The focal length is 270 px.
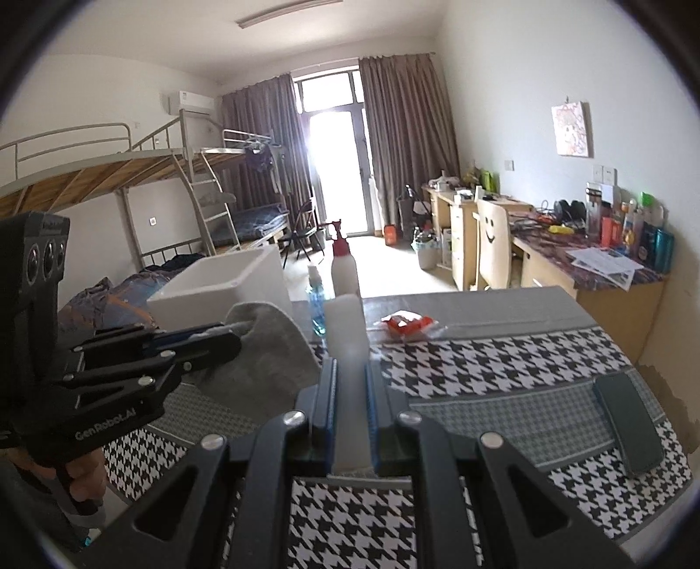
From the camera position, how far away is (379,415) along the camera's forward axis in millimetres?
81

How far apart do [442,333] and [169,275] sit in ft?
6.010

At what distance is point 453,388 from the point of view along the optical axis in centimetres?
31.1

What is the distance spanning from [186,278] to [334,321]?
36.9 cm

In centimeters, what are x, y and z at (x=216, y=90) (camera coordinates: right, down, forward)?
(-213.3, -330.6, 289.6)

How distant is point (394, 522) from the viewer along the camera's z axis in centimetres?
17.4

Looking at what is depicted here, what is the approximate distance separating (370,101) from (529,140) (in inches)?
97.84

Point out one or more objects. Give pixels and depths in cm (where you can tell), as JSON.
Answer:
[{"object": "red-and-white packet", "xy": [406, 326], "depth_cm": 41.4}, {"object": "white foam block", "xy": [346, 332], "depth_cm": 13.8}, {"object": "dark phone", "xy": [629, 424]}]

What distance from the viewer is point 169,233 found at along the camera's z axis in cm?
252.8

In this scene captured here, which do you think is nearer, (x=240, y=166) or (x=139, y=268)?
(x=139, y=268)

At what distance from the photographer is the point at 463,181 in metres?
2.547

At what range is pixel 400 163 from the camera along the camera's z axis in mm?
3285

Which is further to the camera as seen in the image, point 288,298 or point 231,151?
point 231,151

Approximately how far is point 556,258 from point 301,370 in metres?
0.811

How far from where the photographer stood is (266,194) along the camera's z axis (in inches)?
144.45

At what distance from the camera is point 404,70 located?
8.679ft

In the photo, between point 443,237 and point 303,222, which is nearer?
point 443,237

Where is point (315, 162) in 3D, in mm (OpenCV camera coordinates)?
(-513, -1983, 3538)
